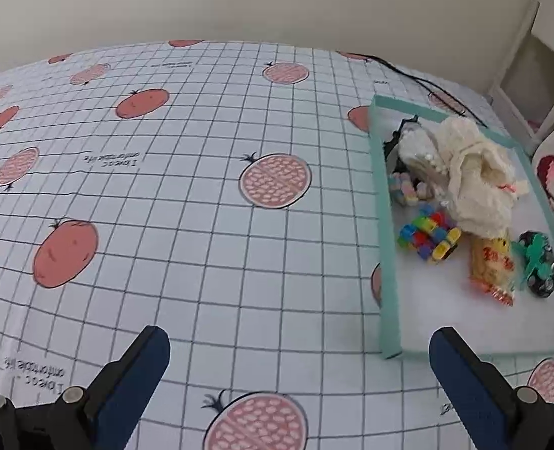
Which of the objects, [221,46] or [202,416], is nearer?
[202,416]

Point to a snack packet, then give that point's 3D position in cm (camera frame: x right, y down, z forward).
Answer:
(492, 267), at (17.7, 3.3, 20.9)

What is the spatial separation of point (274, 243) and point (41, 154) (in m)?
0.298

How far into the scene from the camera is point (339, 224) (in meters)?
0.253

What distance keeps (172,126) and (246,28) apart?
0.334 meters

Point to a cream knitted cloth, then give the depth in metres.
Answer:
(476, 176), 0.209 metres

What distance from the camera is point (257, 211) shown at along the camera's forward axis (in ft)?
0.833

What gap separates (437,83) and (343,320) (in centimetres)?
45.2

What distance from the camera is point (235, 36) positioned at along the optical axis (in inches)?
20.38

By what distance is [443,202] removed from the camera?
0.748ft

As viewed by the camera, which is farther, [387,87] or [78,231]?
[387,87]

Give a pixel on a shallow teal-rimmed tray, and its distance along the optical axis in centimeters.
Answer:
(387, 247), 22.1 centimeters

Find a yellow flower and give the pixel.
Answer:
(429, 234)

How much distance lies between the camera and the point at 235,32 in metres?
0.511

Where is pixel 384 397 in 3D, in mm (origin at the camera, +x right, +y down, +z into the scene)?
(70, 115, 175)

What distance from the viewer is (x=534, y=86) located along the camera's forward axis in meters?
0.482

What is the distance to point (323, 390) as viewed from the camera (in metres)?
0.177

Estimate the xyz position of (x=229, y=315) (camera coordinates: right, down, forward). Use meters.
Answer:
(-0.033, 0.061, 0.203)

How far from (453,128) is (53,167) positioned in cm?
40.0

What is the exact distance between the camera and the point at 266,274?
0.222m

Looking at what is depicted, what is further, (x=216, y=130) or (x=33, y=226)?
(x=216, y=130)
